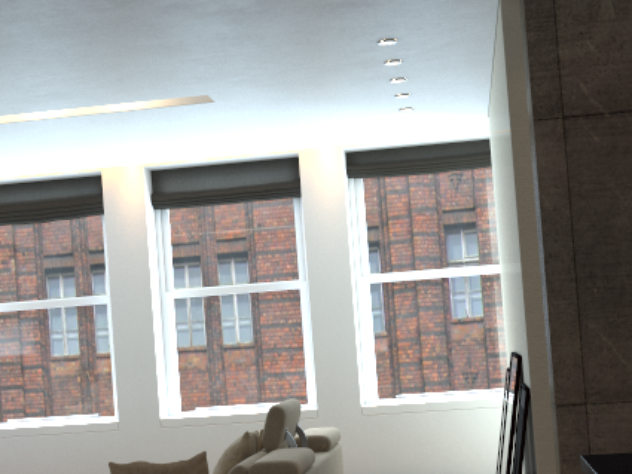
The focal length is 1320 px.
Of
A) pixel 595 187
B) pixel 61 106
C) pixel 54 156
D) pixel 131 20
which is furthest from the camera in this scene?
pixel 54 156

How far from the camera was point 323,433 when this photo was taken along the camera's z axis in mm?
8530

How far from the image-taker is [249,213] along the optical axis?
1235 centimetres

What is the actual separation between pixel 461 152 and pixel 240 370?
2855 mm

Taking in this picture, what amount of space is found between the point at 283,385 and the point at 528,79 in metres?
7.70

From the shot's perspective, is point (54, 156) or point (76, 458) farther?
point (76, 458)

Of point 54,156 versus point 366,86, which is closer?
point 366,86

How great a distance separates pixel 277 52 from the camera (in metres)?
7.76

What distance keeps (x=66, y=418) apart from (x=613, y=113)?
8.69 metres

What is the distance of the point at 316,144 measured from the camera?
11566 millimetres

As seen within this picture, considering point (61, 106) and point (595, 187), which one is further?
point (61, 106)

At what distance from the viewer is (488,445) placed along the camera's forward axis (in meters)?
11.6

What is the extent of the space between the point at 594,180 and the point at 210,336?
7.93 metres

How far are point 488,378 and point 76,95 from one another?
16.8 feet

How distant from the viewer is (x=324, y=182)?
1191 centimetres

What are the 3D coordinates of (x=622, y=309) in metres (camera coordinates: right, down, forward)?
(1.06, 0.26, 4.64)

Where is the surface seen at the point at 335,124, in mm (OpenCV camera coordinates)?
(149, -892, 10523)

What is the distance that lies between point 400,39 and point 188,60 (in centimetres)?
124

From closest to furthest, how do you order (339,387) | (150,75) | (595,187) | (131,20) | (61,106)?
(595,187) → (131,20) → (150,75) → (61,106) → (339,387)

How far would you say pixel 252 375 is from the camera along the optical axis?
12207mm

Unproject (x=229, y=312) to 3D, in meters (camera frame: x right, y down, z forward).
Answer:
(-0.81, 0.71, 12.27)

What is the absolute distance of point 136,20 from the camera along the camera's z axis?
673cm

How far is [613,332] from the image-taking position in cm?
464
